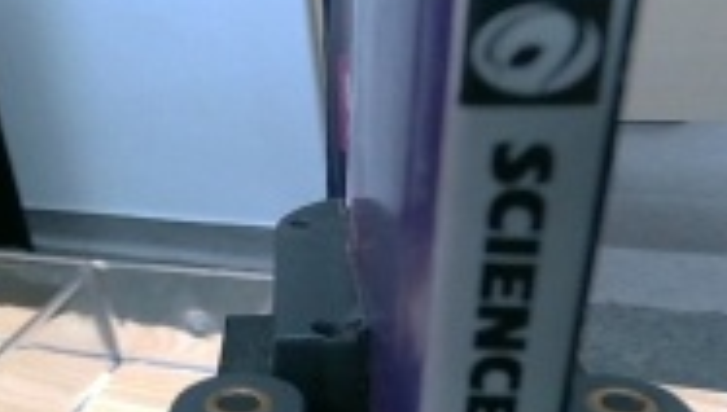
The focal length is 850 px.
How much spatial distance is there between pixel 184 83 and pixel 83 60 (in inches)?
9.37

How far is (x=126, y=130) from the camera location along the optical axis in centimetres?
178.3

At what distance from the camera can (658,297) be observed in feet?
5.059

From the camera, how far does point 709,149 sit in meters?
2.027

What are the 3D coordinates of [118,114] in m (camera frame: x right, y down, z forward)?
(-0.523, -0.194, 1.771)

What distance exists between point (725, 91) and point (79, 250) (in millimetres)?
1371

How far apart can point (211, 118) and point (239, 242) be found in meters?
0.278

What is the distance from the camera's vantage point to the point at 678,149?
2041 mm

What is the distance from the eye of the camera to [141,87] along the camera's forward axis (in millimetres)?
1720

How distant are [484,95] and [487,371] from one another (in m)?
0.018

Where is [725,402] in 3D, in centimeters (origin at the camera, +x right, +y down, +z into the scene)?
(17.6, 9.6, 42.3)

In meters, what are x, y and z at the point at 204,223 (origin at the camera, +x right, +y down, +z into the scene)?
(-0.354, 0.039, 1.847)

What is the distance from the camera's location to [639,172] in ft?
6.430

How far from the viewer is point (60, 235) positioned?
194.6cm

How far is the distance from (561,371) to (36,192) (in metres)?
2.051

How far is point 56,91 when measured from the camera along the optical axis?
178.9 centimetres

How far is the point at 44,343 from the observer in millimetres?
335
